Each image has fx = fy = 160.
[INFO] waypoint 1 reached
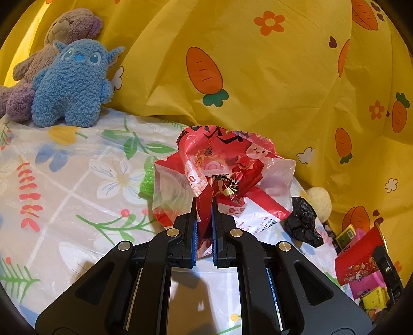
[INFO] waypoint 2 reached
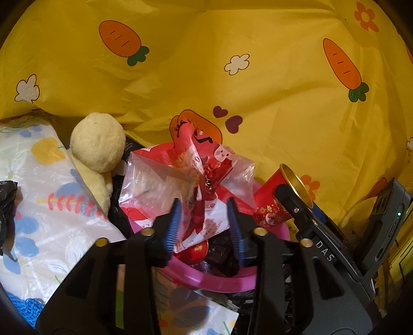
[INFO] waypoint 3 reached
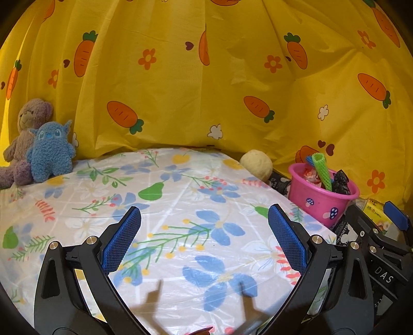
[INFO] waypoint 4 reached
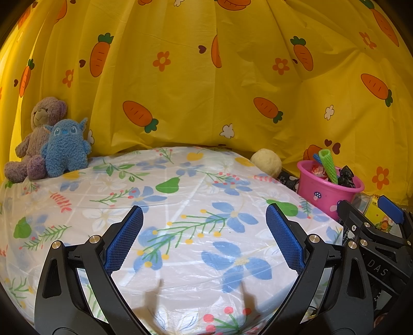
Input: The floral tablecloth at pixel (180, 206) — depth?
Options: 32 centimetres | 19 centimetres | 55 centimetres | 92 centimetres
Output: 32 centimetres
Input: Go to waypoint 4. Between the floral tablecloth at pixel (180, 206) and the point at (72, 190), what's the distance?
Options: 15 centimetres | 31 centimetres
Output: 31 centimetres
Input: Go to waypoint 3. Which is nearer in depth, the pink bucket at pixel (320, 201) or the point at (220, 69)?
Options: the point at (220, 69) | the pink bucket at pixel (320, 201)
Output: the pink bucket at pixel (320, 201)
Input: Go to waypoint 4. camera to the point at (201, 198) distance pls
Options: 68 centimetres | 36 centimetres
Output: 36 centimetres
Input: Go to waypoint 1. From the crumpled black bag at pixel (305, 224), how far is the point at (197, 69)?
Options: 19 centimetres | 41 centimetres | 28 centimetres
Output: 41 centimetres
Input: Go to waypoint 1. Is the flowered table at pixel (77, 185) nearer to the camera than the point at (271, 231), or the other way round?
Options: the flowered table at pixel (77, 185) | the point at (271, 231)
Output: the flowered table at pixel (77, 185)
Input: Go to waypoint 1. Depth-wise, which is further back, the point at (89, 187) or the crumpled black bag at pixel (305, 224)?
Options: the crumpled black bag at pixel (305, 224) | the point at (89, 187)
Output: the crumpled black bag at pixel (305, 224)
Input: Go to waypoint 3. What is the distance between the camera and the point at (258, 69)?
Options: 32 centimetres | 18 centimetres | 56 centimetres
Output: 56 centimetres
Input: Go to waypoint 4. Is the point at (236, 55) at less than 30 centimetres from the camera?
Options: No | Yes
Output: No
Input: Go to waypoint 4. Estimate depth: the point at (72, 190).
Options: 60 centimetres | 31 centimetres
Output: 31 centimetres
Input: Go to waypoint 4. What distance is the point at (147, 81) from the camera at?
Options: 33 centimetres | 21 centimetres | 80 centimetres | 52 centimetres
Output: 52 centimetres
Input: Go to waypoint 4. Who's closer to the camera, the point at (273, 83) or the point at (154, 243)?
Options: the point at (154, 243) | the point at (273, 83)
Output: the point at (154, 243)
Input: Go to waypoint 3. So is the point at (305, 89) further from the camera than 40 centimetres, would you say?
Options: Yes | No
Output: Yes
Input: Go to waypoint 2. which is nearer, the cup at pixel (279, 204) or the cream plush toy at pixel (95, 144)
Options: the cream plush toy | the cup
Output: the cup
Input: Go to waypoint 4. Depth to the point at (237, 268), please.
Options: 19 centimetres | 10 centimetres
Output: 19 centimetres
